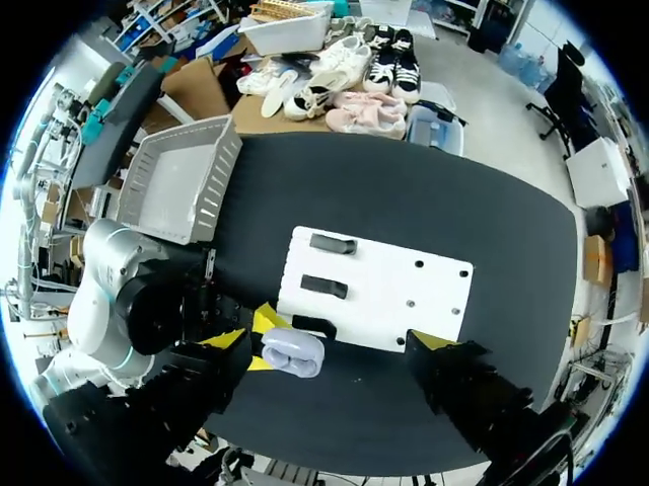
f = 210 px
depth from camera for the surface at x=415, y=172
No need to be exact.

33 centimetres or so.

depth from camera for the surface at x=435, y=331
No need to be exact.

29 centimetres or so.

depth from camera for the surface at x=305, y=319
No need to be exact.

30 centimetres or so.

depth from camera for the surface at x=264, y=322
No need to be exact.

16 centimetres or so.

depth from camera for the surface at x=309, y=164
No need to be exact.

35 centimetres or so.

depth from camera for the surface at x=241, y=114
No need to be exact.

67 centimetres or so.

